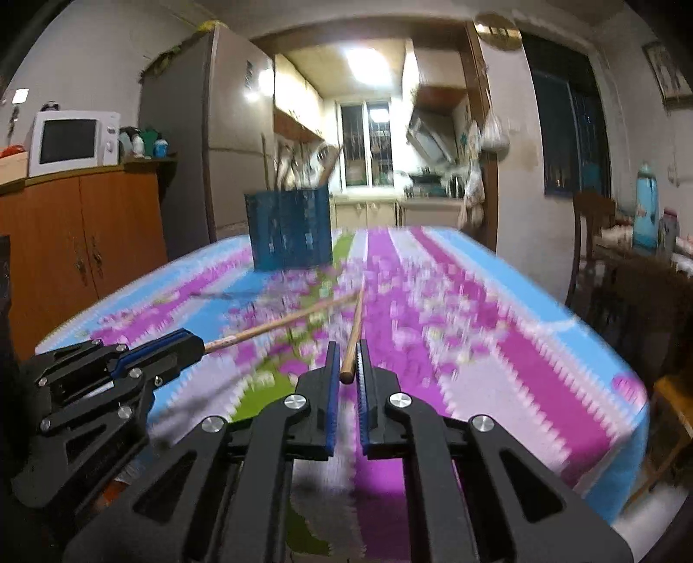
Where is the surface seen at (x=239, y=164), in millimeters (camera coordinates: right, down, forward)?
(-504, -568, 1075)

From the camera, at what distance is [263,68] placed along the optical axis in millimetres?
1077

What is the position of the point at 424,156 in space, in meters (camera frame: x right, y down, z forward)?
(1.003, -1.691, 3.081)

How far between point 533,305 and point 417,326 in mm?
159

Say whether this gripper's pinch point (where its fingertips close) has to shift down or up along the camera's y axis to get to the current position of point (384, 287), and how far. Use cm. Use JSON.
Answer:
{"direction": "up", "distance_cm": 3.5}

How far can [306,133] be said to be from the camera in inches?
108.56

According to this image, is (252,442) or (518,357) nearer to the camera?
(252,442)

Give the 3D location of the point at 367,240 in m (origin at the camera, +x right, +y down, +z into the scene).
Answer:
(0.049, -0.116, 0.660)

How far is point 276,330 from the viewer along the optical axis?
0.255 metres

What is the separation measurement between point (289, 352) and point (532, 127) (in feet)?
6.047

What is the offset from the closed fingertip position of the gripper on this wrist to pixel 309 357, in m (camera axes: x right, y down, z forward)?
(-0.033, 0.021, 0.083)

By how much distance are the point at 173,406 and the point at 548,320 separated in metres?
0.360

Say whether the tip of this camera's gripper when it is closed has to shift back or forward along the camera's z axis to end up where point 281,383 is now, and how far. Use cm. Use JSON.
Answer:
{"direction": "forward", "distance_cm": 5.2}

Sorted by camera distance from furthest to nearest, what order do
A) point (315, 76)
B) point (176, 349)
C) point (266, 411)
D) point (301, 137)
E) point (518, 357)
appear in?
point (301, 137)
point (315, 76)
point (518, 357)
point (176, 349)
point (266, 411)

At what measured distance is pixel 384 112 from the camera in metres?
3.198

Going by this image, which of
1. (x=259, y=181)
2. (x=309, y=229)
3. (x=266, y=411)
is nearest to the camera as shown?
(x=266, y=411)

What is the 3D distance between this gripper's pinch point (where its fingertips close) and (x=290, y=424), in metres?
0.062

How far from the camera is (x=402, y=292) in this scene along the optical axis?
329 mm

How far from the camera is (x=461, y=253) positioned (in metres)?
0.498

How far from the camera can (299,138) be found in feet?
9.917

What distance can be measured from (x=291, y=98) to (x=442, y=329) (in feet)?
8.751

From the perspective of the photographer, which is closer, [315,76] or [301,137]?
[315,76]

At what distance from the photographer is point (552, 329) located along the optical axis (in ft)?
0.697

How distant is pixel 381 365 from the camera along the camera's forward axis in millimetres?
197

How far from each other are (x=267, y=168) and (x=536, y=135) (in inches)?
65.51

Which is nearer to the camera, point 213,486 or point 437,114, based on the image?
point 213,486

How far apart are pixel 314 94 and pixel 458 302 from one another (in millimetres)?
3446
